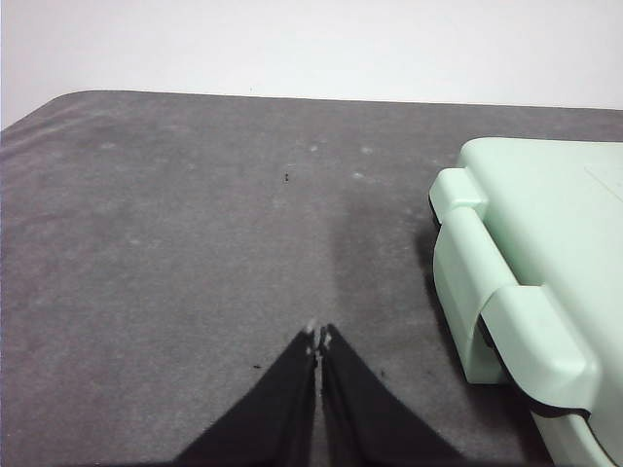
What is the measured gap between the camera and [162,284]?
308 millimetres

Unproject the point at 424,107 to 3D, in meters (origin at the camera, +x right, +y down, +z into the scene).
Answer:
(0.159, -0.190, 0.664)

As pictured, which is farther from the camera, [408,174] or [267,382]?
[408,174]

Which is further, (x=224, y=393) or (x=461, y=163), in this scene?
(x=461, y=163)

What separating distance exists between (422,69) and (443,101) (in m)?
0.062

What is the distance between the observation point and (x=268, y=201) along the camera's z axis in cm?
41.0

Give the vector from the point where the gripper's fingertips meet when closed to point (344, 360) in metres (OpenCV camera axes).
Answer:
(0.005, -0.002, -0.027)

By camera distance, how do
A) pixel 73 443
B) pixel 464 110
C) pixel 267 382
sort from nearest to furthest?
pixel 267 382, pixel 73 443, pixel 464 110

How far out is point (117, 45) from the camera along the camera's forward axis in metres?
0.638

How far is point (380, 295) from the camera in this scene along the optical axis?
308 millimetres

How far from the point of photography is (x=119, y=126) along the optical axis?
0.552 metres

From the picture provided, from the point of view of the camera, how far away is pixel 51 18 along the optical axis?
24.23 inches

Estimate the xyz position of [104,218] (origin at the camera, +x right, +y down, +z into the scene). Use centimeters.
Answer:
(-18.0, -1.3, 37.4)

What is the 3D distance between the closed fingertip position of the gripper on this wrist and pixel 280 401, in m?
0.043

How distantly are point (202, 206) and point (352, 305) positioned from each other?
0.176m

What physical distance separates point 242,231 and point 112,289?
4.29 inches

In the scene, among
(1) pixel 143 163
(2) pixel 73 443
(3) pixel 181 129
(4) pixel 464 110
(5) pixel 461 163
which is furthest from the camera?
(4) pixel 464 110

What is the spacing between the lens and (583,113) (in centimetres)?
66.8

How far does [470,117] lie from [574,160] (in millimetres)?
357

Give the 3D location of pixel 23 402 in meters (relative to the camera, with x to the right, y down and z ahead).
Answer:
(-0.152, 0.087, 0.228)

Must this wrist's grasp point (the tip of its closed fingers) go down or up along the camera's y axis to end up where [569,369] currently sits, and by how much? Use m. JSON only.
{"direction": "down", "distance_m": 0.021}

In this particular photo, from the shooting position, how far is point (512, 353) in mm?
184

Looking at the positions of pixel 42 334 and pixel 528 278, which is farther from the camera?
pixel 42 334

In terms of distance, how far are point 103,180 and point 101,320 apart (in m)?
0.199

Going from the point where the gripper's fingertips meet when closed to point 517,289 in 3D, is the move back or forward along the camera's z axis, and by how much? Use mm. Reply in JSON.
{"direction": "forward", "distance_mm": 77}

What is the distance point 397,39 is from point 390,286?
46.6cm

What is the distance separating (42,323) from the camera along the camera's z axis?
274 millimetres
